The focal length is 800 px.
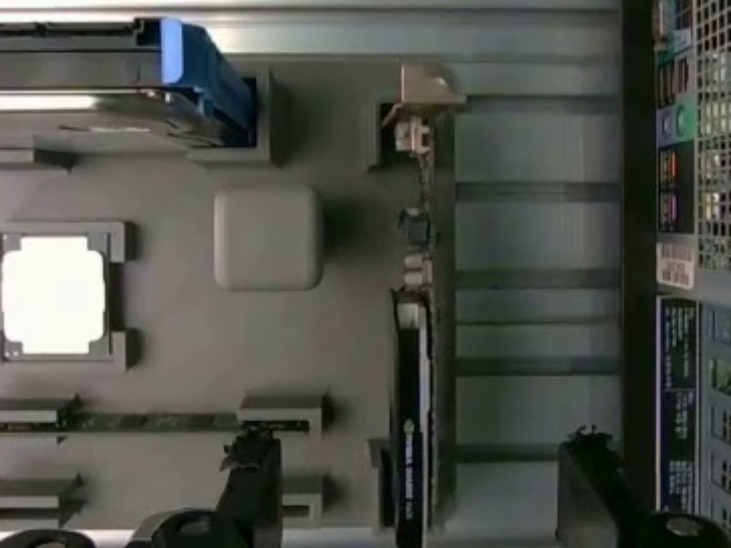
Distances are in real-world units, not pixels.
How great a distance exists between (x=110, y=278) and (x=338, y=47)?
14.5 centimetres

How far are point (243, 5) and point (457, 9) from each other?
0.097m

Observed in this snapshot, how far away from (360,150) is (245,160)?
0.060m

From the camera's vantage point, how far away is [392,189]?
35.6cm

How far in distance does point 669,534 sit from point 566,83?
0.933 feet

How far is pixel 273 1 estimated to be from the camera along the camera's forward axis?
355mm

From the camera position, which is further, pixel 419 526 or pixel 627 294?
pixel 627 294

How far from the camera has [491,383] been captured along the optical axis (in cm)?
36.7

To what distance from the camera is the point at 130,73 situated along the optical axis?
0.667 feet

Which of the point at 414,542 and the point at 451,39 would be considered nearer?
the point at 414,542

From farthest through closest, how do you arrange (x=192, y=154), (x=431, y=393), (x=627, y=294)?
(x=627, y=294) → (x=192, y=154) → (x=431, y=393)

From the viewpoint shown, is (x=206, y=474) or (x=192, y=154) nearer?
(x=192, y=154)

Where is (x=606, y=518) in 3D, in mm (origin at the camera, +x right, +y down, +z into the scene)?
(35, 35, 117)

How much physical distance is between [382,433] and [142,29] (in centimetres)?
22.0

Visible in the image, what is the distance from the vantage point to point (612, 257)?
361mm

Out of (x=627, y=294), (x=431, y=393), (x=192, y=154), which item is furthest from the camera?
(x=627, y=294)

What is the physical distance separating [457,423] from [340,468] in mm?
57

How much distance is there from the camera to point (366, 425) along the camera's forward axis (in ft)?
1.192

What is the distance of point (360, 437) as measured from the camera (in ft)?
1.192

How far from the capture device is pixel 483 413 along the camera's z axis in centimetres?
36.9

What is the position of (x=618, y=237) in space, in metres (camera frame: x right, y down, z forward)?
(0.112, -0.016, 0.349)

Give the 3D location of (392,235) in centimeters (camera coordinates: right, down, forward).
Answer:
(1.2, -1.8, 35.7)

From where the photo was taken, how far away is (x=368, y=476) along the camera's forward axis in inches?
14.33
